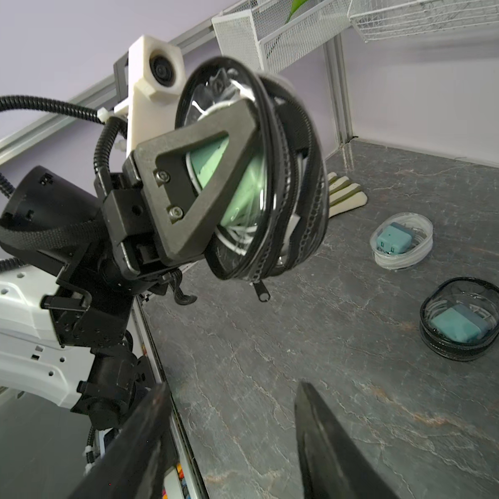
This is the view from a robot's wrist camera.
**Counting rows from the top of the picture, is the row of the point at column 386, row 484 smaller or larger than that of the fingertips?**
larger

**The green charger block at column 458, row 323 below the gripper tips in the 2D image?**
no

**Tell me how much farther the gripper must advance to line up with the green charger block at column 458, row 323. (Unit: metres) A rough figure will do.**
0.21 m

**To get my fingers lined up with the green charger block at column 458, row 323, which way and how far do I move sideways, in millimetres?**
283 mm right

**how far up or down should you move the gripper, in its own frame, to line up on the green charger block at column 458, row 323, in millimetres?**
151 mm down

